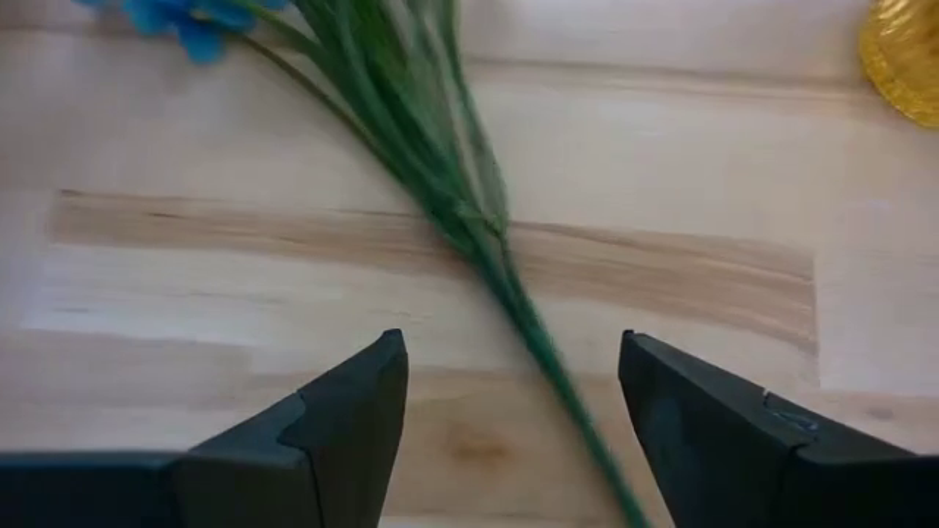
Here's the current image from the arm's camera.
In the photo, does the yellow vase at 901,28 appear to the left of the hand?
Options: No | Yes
No

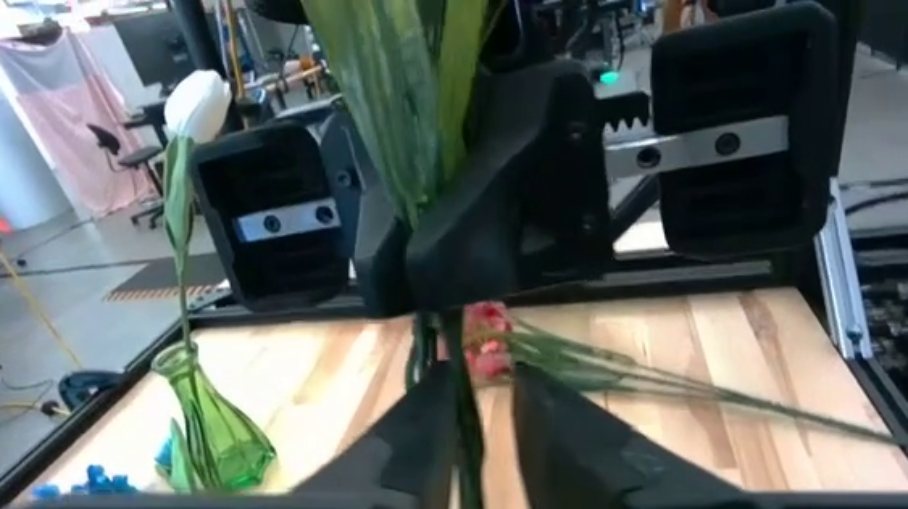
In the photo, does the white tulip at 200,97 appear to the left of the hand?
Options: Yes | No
Yes

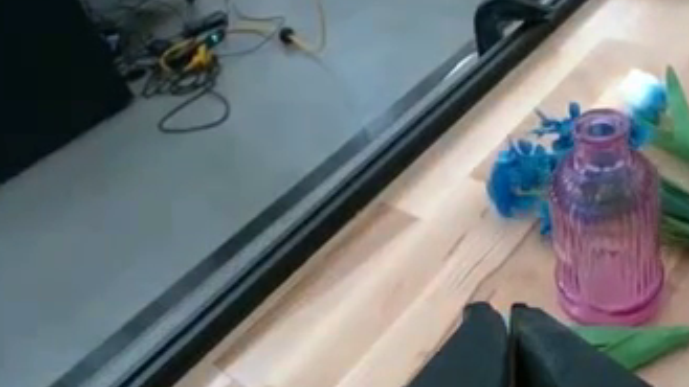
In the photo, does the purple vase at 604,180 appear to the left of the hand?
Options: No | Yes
No

